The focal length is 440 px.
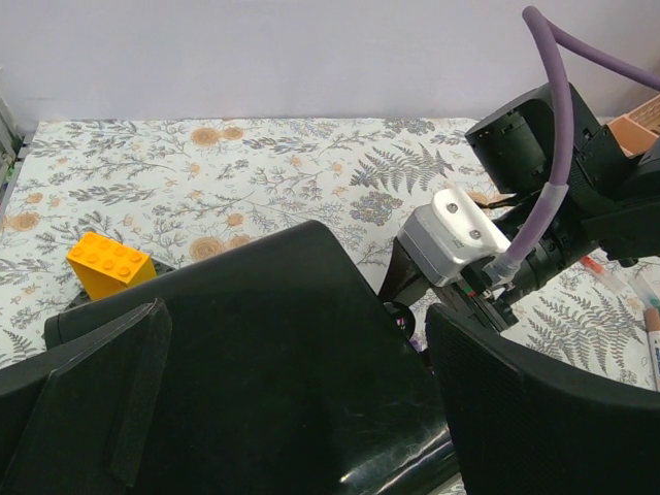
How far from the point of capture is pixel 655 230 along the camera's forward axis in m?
0.25

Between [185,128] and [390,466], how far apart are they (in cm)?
55.4

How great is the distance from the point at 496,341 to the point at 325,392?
0.506 ft

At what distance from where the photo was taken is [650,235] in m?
0.26

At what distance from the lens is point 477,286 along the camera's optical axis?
0.842 ft

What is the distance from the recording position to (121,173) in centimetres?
56.7

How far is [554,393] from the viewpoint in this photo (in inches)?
2.96

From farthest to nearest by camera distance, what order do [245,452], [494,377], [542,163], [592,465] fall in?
[542,163]
[245,452]
[494,377]
[592,465]

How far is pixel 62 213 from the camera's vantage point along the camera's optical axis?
51.7 cm

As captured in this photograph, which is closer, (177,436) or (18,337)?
(177,436)

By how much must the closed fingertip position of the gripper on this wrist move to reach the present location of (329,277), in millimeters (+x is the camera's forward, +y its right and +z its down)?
(139, 11, -1)

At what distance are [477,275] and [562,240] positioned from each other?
93mm

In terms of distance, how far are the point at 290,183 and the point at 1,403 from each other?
21.23 inches

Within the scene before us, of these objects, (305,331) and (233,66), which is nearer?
(305,331)

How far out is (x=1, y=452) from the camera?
0.06 metres

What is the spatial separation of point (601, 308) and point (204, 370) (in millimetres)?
476

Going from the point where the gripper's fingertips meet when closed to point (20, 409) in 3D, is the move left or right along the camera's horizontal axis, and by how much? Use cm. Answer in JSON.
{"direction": "left", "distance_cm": 3.8}

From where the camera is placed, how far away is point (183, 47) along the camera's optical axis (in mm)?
560

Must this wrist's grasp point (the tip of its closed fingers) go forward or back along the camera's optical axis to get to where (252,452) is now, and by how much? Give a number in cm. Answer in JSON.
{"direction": "forward", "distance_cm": 7.4}

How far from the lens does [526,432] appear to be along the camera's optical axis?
0.08 meters

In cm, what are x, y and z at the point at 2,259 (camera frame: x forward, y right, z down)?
(47.0, -36.8, 1.3)

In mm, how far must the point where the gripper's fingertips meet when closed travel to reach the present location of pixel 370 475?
124

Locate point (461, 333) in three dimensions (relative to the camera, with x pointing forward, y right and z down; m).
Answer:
(0.117, 0.034, 0.022)

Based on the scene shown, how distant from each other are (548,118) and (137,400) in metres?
0.28

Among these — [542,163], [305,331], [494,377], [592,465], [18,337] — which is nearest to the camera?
[592,465]

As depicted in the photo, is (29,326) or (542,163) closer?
(542,163)

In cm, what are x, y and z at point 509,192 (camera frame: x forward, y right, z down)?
(31.8, 12.5, -3.9)
